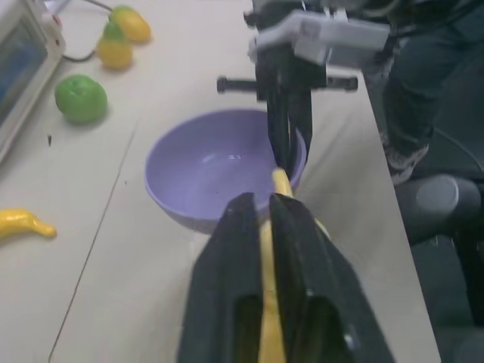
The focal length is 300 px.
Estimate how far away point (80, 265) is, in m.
0.321
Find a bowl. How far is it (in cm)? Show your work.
Pixel: (215, 158)
Endpoints: (145, 185), (274, 161)
Apparent size = √((274 - 145)² + (185 - 161)²) = 131 px
Actual size ≈ 10.0 cm
Distance from the camera = focal length × actual size / apparent size = 300 × 10.0 / 131 = 22.9 cm
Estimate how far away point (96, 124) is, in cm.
44.8
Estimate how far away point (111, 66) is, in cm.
51.5
